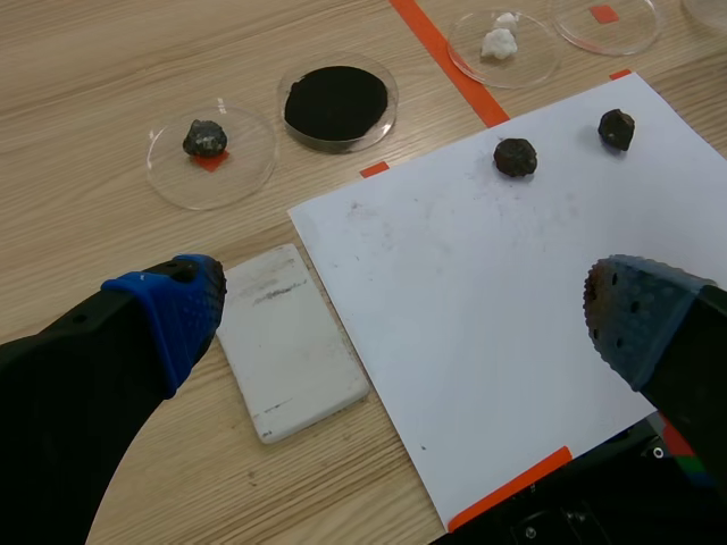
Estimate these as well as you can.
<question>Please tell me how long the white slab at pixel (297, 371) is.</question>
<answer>Estimated 4.1 in.</answer>
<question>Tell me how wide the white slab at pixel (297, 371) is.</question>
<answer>I'd estimate 2.4 in.</answer>
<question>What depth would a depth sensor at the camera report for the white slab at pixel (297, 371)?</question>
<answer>The white slab at pixel (297, 371) sits about 9.6 in away.</answer>
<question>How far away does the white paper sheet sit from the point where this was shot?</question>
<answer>I'd estimate 11.1 in.</answer>
